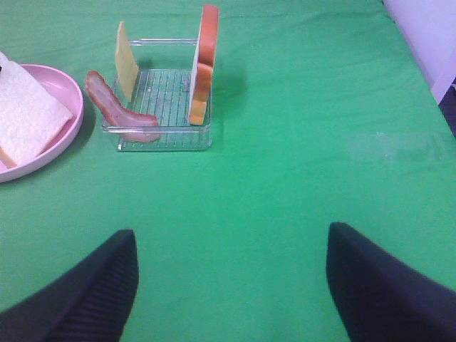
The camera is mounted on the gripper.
Q1. Which side of the bread slice at (33, 117), right or left, should a spoon go if it must sit between the bread slice at (33, 117) and the bacon strip at (117, 115) in the picture?
A1. right

Q2. Which way should a wrist camera swing, left or right, to re-center its view from the bacon strip at (117, 115) to the bread slice at (33, 117)?
A2. left

